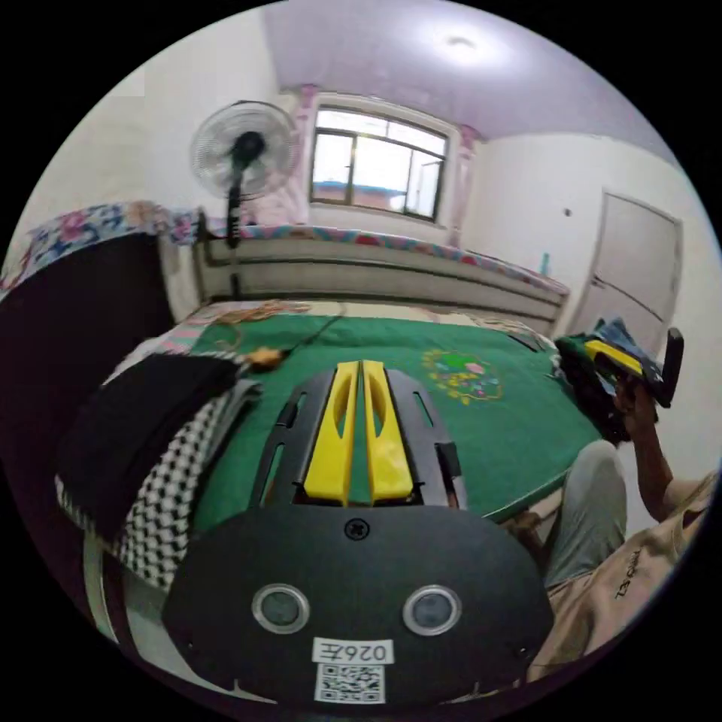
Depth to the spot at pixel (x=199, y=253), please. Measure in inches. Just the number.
35.4
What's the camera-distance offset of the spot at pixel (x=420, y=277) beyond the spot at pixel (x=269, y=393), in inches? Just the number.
34.9
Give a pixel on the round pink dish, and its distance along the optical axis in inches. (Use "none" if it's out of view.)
none
